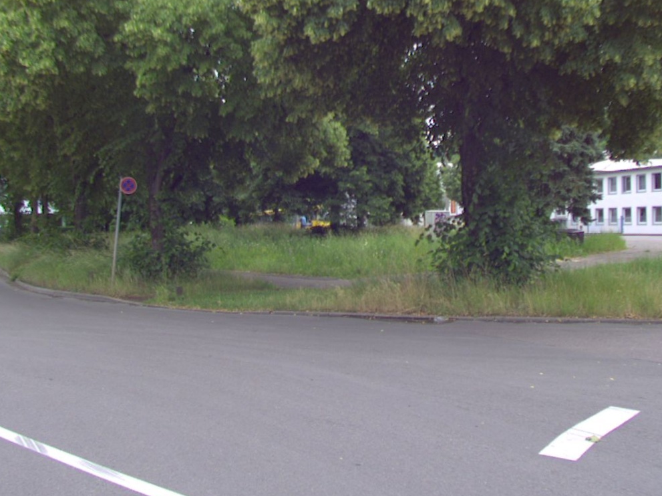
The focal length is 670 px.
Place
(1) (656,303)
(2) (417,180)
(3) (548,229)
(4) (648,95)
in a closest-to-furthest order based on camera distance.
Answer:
(1) (656,303) → (4) (648,95) → (3) (548,229) → (2) (417,180)

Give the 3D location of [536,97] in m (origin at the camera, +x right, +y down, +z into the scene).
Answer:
(4.07, -2.90, 13.25)

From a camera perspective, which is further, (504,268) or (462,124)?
(462,124)

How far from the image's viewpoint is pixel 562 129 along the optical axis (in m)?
16.6

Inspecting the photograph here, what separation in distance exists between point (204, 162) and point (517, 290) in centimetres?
1000

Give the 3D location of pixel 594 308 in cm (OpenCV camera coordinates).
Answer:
(442, 99, 1137)

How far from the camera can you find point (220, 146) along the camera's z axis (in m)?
19.0

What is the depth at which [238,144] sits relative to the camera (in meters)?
19.4

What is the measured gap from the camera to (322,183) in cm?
3259

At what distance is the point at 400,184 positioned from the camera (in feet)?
107

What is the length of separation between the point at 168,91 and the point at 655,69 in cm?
976

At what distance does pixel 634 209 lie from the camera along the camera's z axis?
71.1 m

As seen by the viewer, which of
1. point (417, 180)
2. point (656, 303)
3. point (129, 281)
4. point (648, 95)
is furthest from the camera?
point (417, 180)

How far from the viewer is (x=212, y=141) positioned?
18468 mm

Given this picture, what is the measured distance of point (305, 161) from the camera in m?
21.7

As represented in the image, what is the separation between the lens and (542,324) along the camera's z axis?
10.8 metres

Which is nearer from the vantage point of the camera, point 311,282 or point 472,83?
point 472,83

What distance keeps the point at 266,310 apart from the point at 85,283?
24.4 ft

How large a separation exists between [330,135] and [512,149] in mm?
6976

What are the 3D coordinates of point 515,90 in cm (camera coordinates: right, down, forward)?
(349, -291, 1265)

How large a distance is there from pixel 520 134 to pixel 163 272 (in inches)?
376

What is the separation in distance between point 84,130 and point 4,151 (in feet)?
32.0

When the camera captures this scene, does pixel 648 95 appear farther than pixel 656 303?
Yes
